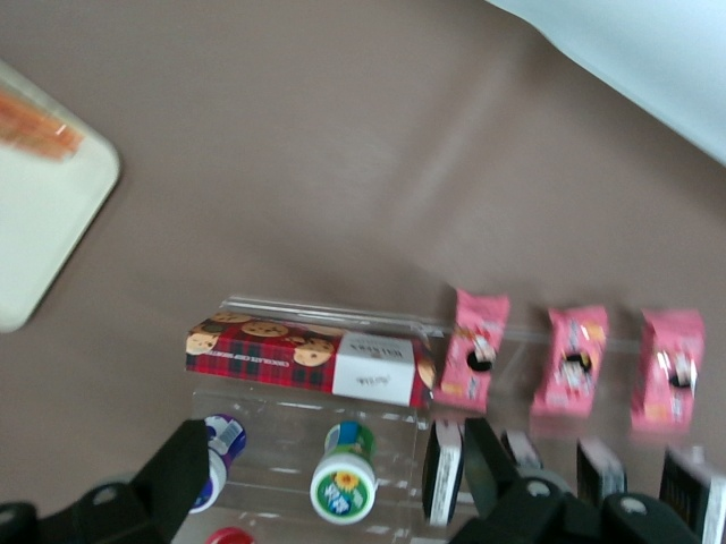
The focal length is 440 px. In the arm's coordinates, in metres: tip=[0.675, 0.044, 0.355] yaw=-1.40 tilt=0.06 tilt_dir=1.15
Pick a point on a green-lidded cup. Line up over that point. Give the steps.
Green-lidded cup: at (344, 481)
Spot straight below the gripper: (377, 288)
Gap right in the picture ≈ -0.023 m
Gap up in the picture ≈ -0.138 m
Picture right, in the arm's axes = (cos(yaw), sin(yaw)) = (cos(-1.40), sin(-1.40)) = (0.170, -0.985)
Picture up, in the arm's axes = (-sin(yaw), cos(yaw)) = (0.985, 0.170)
Move = gap right × picture right + gap up × picture up = -0.023 × (0.170, -0.985) + (-0.138) × (0.985, 0.170) = (-0.140, -0.001) m
Goal = tip + move = (0.675, 0.044) + (-0.140, -0.001) = (0.535, 0.043) m
Length of the move = √((-0.140)² + (-0.001)²) = 0.140 m
Lined up already (within 0.02 m)? 0.140 ≥ 0.02, so no
